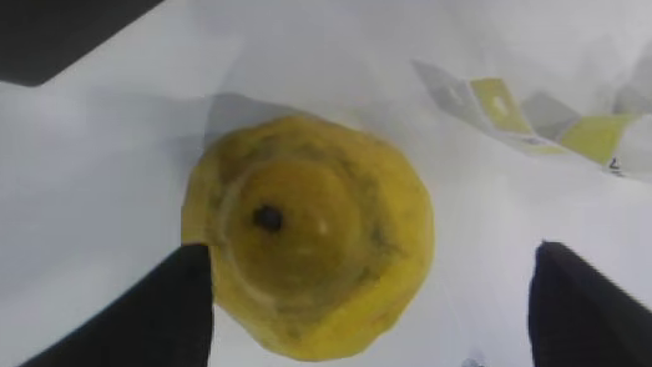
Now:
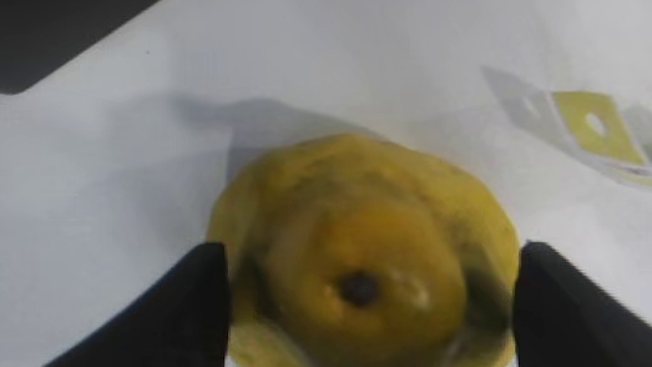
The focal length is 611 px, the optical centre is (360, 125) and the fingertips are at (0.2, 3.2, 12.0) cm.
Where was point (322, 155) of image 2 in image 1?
[269, 132]
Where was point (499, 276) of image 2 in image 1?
[401, 221]
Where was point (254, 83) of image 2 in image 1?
[224, 78]
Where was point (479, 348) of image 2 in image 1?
[380, 273]
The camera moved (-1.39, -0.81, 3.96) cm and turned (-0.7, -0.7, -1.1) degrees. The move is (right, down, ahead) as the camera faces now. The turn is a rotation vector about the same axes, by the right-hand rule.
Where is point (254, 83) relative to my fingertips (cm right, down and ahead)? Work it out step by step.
In image 1: (224, 78)
Lens distortion: small
Without the rotation = (224, 78) rotated by (0.7, 0.7, 1.1) degrees = (233, 68)
Disparity in x = 233 - 254 = -21 px
Pixels from centre = 233 - 360 = -127 px
Depth = (focal length × move right - pixels from centre × move ahead) / disparity = (611 × (-1.39) - (-127) × 3.96) / (-21) = (-849.29 - (-502.92)) / (-21) = -346.37 / (-21) = 16.5 cm
Right of the camera = (x - centre x) × depth / focal length = (254 - 360) × 16.5 / 611 = -2.9 cm
Down from the camera = (y - centre y) × depth / focal length = (83 - 125) × 16.5 / 611 = -1.1 cm
Offset = (right, down, depth) - fingertips = (-2.9, -1.1, 16.5) - (0.2, 3.2, 12.0) = (-3.1, -4.3, 4.5) cm
If I closed now, would that point be between the fingertips? no
